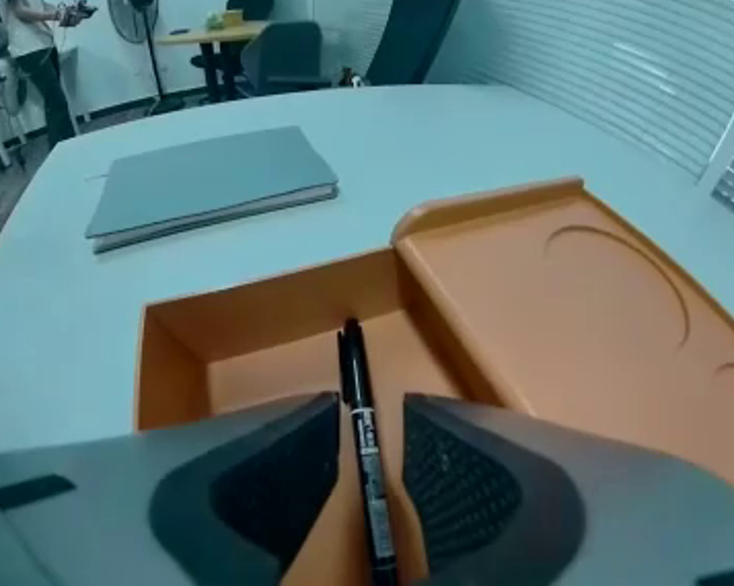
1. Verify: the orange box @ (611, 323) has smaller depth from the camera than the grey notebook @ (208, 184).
Yes
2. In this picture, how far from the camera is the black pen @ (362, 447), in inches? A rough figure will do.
6 in
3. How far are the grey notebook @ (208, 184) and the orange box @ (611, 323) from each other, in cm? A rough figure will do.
30 cm
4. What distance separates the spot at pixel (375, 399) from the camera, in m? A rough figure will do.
0.16 m
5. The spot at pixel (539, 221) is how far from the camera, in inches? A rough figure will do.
6 in
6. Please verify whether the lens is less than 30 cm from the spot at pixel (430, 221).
Yes
